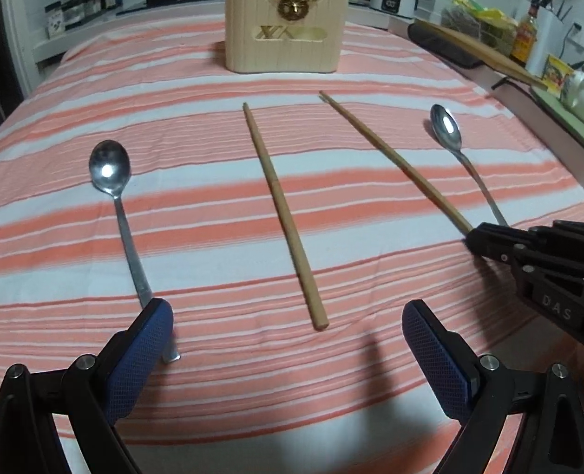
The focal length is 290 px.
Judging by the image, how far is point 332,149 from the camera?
0.767 ft

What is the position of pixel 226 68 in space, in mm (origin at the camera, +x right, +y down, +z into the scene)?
(-90, -232, 338)

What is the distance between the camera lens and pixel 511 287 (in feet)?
0.53

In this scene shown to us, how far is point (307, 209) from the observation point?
0.19m

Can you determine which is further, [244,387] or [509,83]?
[509,83]

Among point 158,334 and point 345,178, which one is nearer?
point 158,334

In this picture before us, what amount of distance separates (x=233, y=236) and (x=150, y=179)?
3.44 inches

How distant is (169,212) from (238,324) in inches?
3.56

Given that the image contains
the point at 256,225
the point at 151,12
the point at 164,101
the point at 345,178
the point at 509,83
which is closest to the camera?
the point at 256,225

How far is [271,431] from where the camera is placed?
0.11 meters

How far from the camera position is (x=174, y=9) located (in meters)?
0.49

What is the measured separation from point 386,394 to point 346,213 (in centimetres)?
11.8

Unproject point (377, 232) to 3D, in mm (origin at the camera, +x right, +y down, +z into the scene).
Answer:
(56, -3, 184)

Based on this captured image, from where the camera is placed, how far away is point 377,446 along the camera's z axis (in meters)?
0.10

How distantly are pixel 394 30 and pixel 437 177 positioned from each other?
2.174ft

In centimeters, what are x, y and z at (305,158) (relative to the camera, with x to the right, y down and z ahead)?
(1.1, -6.3, 22.3)

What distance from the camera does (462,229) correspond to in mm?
193

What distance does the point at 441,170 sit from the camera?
0.776ft

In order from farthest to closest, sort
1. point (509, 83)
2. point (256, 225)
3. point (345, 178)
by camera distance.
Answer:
point (509, 83) > point (345, 178) > point (256, 225)

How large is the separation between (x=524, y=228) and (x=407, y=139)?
0.15 m

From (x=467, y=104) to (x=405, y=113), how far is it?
0.16m

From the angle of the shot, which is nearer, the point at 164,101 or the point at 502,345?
the point at 502,345

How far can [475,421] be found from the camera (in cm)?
4.5
